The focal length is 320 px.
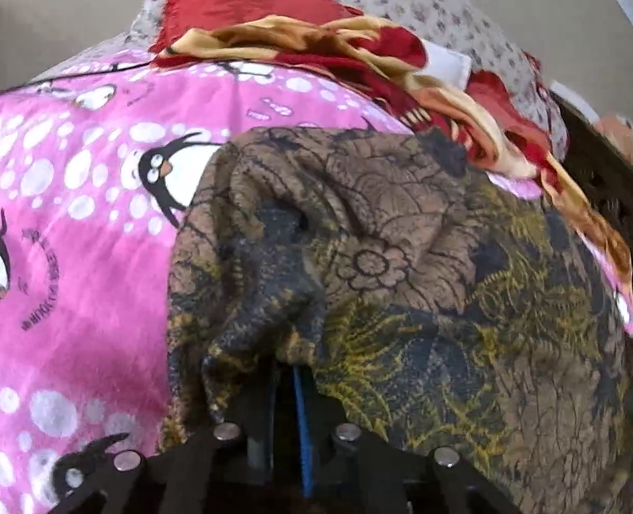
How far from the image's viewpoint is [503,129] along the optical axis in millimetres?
380

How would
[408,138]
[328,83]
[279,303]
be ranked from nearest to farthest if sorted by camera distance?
[279,303] → [408,138] → [328,83]

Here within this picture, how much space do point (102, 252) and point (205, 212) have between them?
0.051 meters

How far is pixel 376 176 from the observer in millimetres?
150

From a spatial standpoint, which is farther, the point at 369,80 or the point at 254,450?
the point at 369,80

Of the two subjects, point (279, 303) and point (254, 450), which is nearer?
point (254, 450)

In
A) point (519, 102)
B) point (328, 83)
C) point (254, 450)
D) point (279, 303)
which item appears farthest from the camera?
point (519, 102)

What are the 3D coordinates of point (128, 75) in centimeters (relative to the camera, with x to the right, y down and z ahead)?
(-13.1, -13.9, 17.6)

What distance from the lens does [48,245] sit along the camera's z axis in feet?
0.330

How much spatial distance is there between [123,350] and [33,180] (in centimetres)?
10.4

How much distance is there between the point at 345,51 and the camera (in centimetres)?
22.8

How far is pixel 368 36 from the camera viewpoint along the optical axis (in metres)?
0.245

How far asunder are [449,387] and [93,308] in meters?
0.149

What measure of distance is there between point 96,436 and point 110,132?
0.144 meters

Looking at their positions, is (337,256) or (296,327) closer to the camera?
(296,327)

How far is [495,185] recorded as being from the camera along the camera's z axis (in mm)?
199

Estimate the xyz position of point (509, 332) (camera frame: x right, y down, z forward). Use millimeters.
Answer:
(106, 37, 145)

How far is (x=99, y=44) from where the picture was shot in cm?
49.0

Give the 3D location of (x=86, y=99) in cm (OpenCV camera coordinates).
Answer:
(-13.7, -10.4, 14.2)

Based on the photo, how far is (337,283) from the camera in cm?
12.1

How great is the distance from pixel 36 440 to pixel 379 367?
13.0 cm

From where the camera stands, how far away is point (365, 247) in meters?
0.134

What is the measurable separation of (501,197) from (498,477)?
0.169 m
